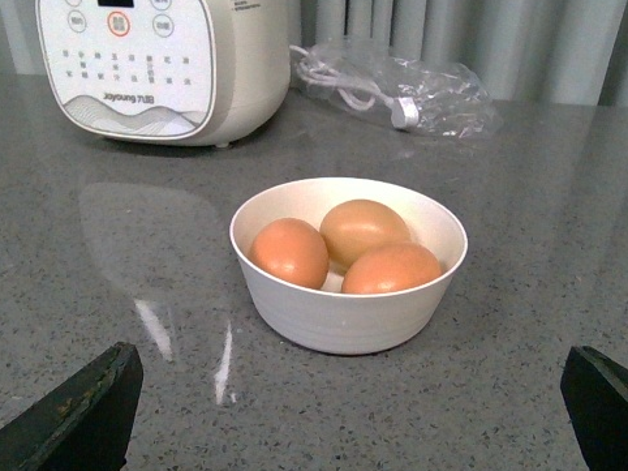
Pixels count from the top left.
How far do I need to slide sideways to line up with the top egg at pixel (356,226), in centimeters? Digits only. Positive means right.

2.1

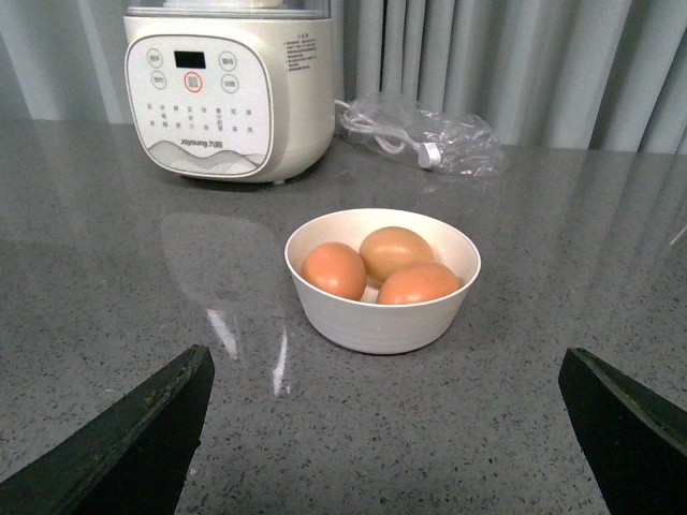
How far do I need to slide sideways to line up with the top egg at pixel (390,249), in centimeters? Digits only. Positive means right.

2.1

